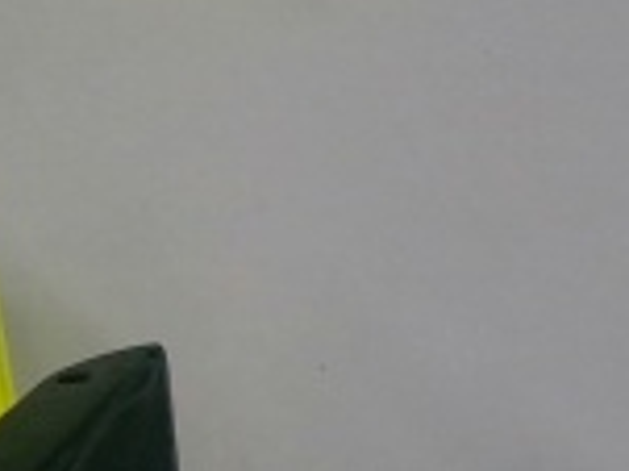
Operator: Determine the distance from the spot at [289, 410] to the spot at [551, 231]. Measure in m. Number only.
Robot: 0.086
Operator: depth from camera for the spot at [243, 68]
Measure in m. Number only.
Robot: 0.233
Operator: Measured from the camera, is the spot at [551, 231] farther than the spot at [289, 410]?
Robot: Yes.
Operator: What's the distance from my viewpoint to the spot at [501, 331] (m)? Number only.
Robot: 0.191
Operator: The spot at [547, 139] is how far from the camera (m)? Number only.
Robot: 0.241
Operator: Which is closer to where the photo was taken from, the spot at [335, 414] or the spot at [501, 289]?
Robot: spot at [335, 414]
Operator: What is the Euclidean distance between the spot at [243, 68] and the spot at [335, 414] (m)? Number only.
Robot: 0.100
